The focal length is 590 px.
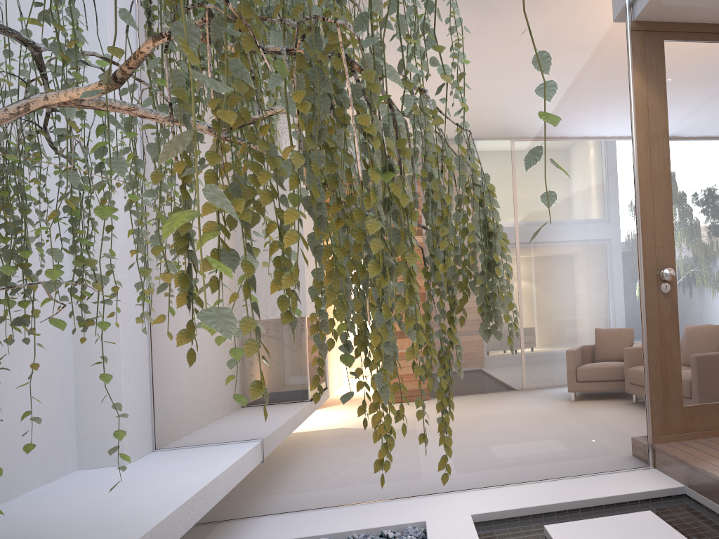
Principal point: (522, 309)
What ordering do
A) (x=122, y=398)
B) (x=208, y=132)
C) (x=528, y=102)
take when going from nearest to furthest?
(x=208, y=132) < (x=122, y=398) < (x=528, y=102)

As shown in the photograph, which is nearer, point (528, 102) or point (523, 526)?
point (523, 526)

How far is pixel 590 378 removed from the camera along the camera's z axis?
3345 millimetres

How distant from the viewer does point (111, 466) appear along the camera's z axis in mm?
2597

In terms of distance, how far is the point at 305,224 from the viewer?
120 inches

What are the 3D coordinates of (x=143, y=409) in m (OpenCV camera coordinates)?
(-1.81, 0.48, 2.81)

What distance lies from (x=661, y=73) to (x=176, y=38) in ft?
11.1

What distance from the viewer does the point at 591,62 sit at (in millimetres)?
3387

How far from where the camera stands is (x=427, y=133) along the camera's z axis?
116cm

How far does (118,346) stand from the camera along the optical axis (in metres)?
2.61

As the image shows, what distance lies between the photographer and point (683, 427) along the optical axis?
3.44 metres

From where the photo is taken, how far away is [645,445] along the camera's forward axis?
11.2ft

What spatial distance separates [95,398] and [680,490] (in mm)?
2779

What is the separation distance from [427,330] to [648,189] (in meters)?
2.49

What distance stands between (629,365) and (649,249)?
0.68 m

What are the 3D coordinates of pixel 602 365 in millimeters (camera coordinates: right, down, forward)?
(441, 318, 3358)

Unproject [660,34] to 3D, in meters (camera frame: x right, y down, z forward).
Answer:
(0.76, -1.61, 3.47)

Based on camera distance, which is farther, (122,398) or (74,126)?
(122,398)

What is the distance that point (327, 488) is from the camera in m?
3.05

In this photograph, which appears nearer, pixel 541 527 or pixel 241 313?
pixel 541 527

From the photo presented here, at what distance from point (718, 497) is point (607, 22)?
8.73 feet

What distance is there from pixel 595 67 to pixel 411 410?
7.12 ft

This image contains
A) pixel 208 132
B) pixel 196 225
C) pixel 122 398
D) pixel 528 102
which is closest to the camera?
pixel 208 132
